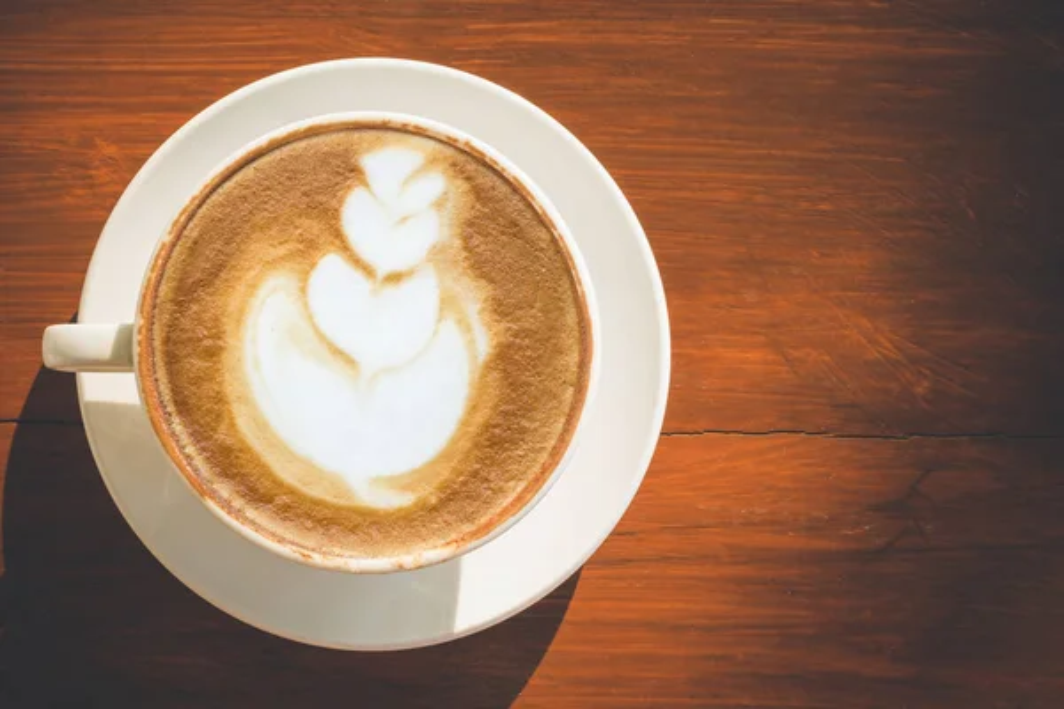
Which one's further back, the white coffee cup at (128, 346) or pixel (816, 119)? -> pixel (816, 119)
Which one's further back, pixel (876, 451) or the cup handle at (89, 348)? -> pixel (876, 451)
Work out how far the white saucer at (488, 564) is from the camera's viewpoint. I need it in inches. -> around 15.1 in
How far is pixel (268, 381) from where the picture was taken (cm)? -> around 35.0 cm
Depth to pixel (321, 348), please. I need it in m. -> around 0.351 m
